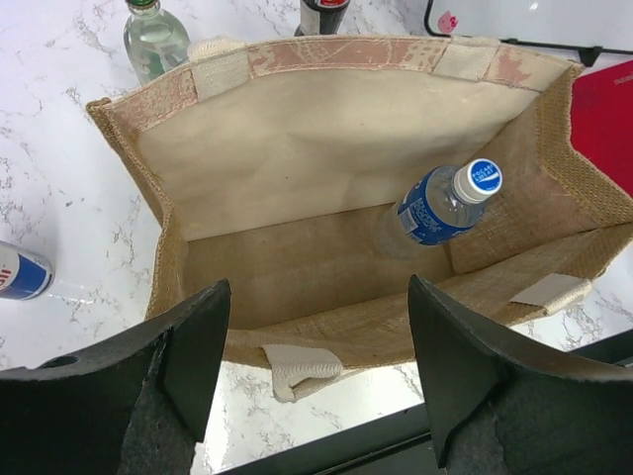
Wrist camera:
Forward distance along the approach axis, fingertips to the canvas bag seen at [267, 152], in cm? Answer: 21.2
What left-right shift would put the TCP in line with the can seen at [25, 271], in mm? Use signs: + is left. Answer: 284
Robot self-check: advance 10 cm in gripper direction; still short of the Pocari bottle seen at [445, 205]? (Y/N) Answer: Y.
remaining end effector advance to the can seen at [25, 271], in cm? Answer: 13.1
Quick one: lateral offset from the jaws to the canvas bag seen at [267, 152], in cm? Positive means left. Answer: 4.9
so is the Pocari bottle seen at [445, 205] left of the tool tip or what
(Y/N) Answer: N.
